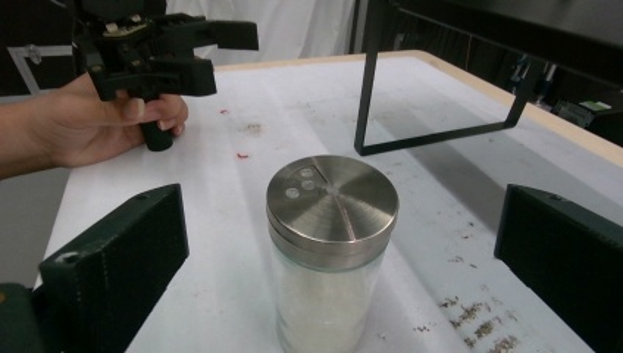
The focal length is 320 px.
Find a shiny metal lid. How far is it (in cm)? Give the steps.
Position in the image: (331, 196)
Opposite edges: (268, 212), (395, 212)
Apparent span = 395 - 268 = 127 px
True span ≈ 4.4 cm
Distance = focal length * true span / apparent span = 320 * 4.4 / 127 = 11.1 cm
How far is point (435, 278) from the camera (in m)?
0.209
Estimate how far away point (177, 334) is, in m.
0.176
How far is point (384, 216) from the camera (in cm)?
11.0
